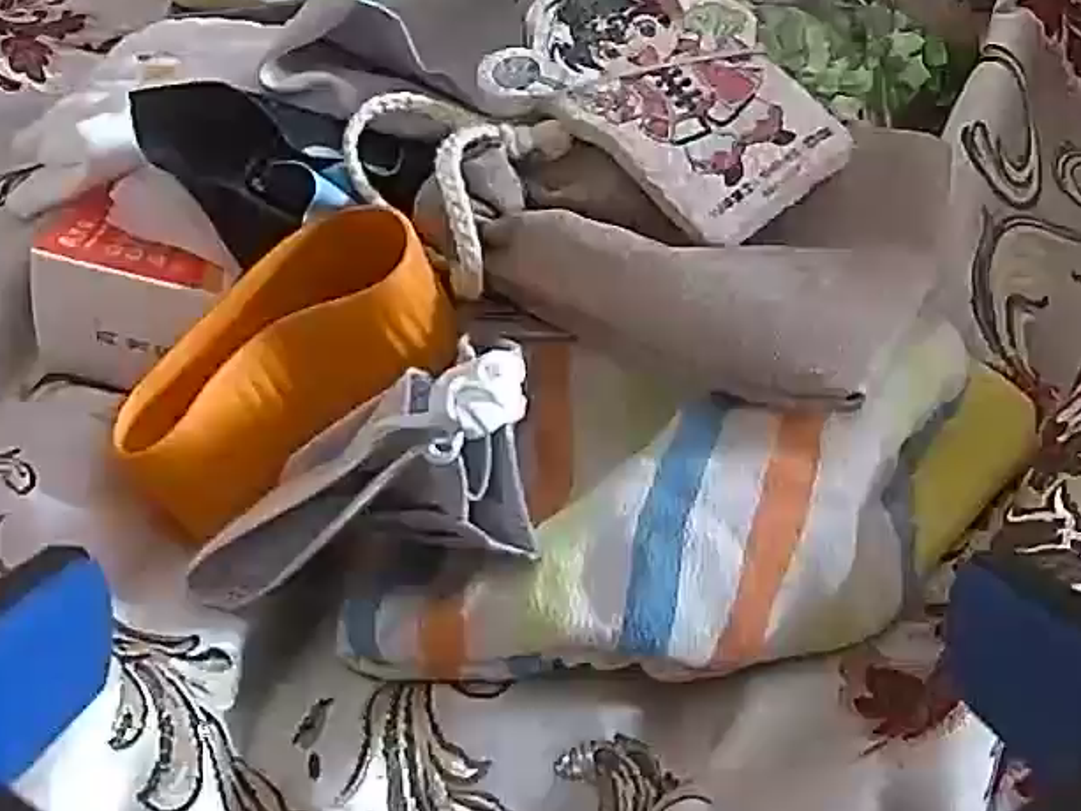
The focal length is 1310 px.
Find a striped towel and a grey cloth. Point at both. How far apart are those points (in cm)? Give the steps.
Striped towel: at (704, 535), depth ≈ 26.9 cm
Grey cloth: at (792, 312), depth ≈ 30.3 cm
Difference in the image plane ≈ 5.1 cm
Depth difference = 30.3 - 26.9 = 3.4 cm
Straight-line distance = √(difference in the image plane² + depth difference²) = √(5.1² + 3.4²) = 6.1 cm
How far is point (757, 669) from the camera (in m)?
0.275
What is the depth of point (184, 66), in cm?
42.4
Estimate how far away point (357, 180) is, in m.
0.357
